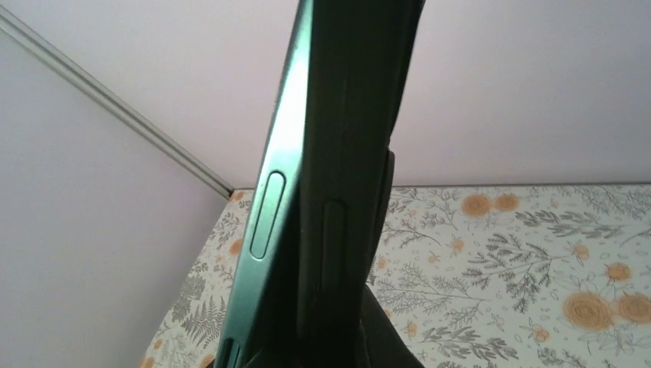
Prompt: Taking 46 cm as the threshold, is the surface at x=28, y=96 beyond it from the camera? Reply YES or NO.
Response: YES.

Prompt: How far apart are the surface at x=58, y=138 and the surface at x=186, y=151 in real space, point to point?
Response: 24.6 cm.

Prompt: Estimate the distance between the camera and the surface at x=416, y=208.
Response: 53.2 cm.

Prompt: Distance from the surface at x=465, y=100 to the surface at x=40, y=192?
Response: 73.3 cm.

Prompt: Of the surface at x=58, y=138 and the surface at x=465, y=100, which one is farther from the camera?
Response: The surface at x=58, y=138.

